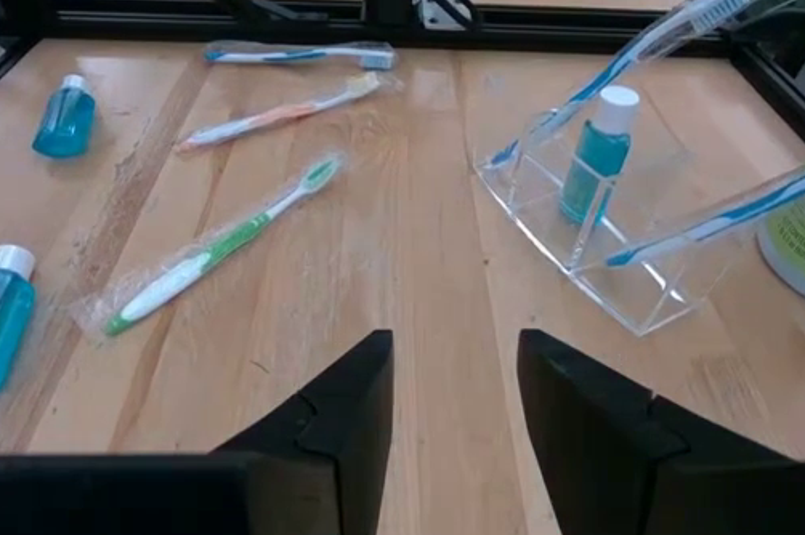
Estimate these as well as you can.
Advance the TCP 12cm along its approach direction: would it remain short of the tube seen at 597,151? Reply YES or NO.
YES
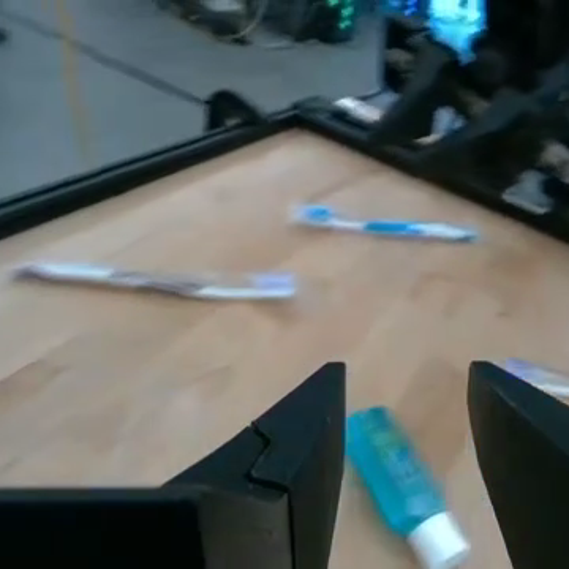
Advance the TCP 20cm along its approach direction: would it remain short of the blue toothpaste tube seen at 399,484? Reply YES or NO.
NO
